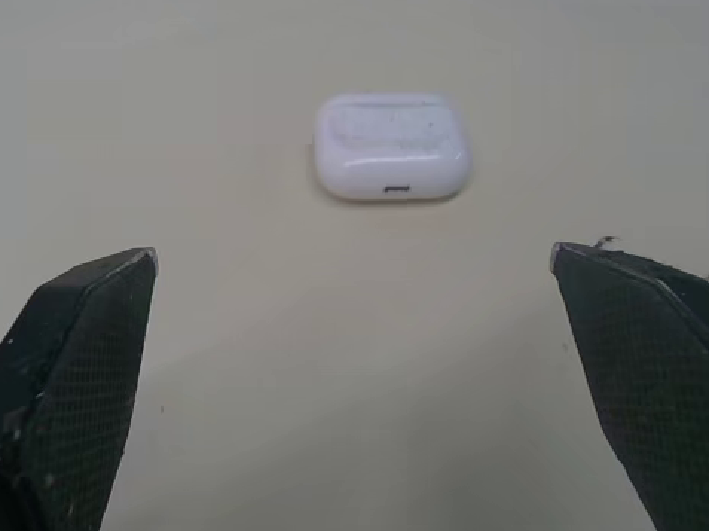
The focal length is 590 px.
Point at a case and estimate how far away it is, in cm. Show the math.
Pixel: (391, 146)
Opposite edges: (314, 147), (468, 147)
Apparent span = 468 - 314 = 154 px
Physical span: about 5.2 cm
Distance from the camera = focal length * physical span / apparent span = 590 * 5.2 / 154 = 19.9 cm
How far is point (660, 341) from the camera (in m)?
0.071
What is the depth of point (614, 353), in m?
0.082
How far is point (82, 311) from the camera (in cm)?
7.1
